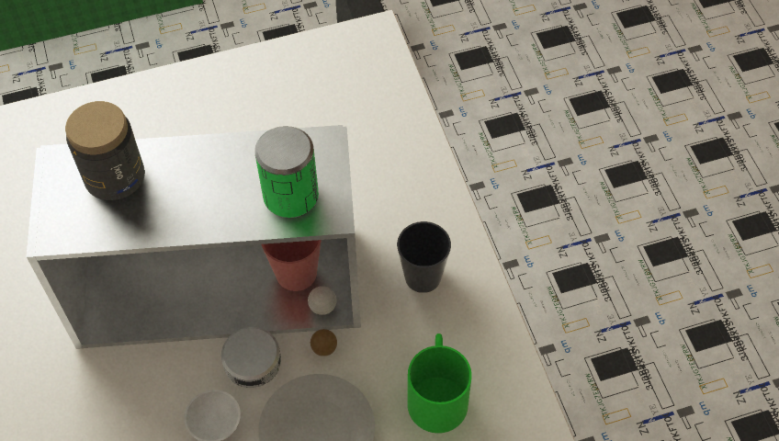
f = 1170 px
In terms of distance to the camera, between the jar at <105, 150> and the ball at <323, 342> the larger belongs to the ball.
Between pixel <614, 131> and pixel <504, 296>, the object deeper in the scene is pixel <614, 131>.
Between pixel <231, 220> and the cup at <423, 252>, the nearer to the camera turns out to be pixel <231, 220>.
The 3D distance between the ball at <323, 342> and the jar at <105, 150> comes to 0.4 metres.
The picture puts pixel <453, 96> at a depth of 3.2 metres.
The distance from the camera to the bowl at <212, 415> comes out to 1.7 metres.
Relative to the camera, pixel <407, 245> sits at a depth of 1.8 metres.
